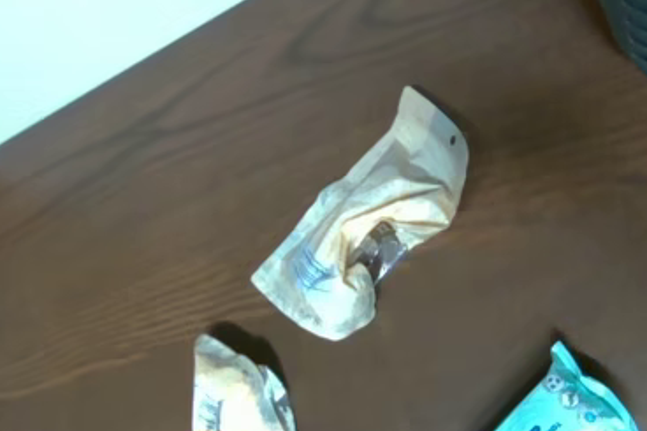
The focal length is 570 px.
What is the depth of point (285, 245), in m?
0.528
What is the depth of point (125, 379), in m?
0.590
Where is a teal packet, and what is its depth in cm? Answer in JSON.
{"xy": [568, 417], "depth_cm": 36.1}
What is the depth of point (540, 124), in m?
0.456
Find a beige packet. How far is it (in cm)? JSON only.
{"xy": [385, 206], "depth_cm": 44.1}
